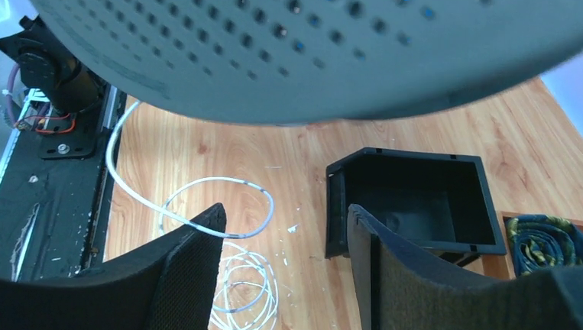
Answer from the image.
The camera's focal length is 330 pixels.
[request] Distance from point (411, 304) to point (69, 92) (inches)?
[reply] Close to 20.3 inches.
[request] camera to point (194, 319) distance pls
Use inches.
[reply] Estimated at 4.0 inches.
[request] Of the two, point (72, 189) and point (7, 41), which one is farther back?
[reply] Point (72, 189) is deeper.
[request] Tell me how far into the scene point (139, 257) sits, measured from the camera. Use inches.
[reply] The depth is 3.4 inches.
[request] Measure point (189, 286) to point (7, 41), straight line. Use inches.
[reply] Straight line: 16.9 inches.
